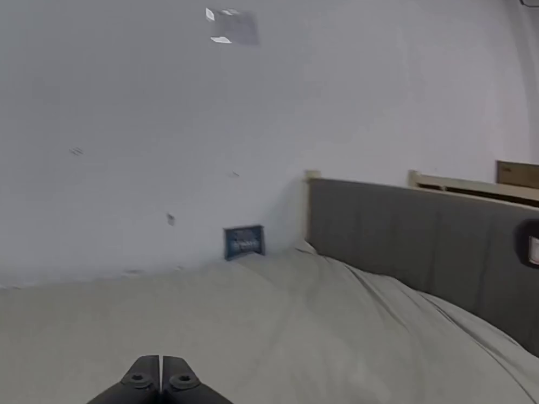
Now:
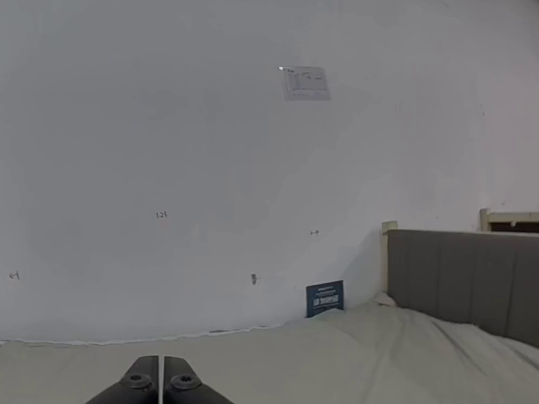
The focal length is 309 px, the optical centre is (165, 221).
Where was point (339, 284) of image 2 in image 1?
[259, 229]
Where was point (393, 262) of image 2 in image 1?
[314, 211]
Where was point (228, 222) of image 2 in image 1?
[144, 161]
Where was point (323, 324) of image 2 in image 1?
[244, 270]
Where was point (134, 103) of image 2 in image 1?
[55, 39]
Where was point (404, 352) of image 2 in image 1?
[318, 298]
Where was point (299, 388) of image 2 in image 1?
[206, 328]
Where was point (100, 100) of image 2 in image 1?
[21, 35]
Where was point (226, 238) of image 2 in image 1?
[142, 177]
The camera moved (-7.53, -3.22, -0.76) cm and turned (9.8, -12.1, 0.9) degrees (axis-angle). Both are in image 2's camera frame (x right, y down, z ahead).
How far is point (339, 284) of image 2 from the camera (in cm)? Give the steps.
Same point in image 1: (259, 229)
Lens distortion: too large to triangulate
Depth ≈ 115.8 cm
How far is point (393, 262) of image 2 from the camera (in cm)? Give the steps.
Same point in image 1: (314, 211)
Lens distortion: too large to triangulate
Depth ≈ 101.8 cm
